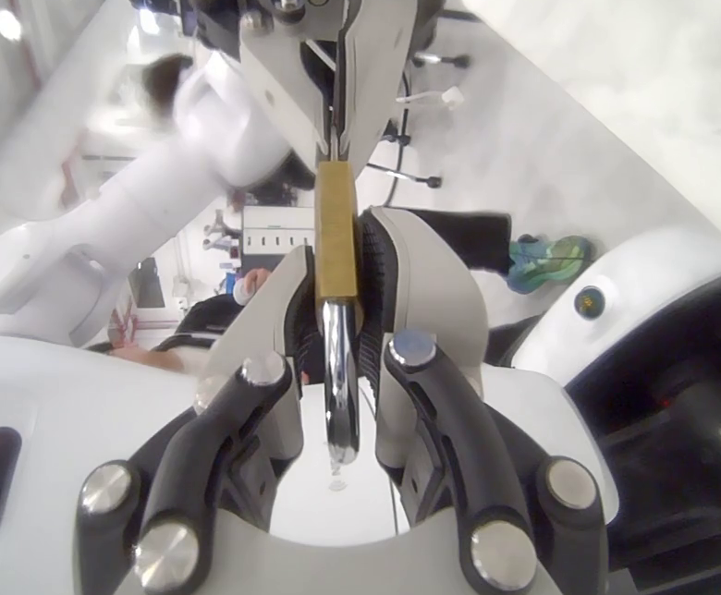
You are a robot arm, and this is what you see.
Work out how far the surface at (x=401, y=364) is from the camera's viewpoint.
Roughly 8.8 centimeters.
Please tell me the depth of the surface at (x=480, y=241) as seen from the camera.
114.3 centimeters, roughly.
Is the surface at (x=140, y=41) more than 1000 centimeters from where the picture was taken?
No
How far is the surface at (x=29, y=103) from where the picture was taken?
The camera is 403.5 centimeters from the surface at (x=29, y=103).
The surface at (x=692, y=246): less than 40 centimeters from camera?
No
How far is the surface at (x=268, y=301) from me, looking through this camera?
Looks like 10.2 centimeters.
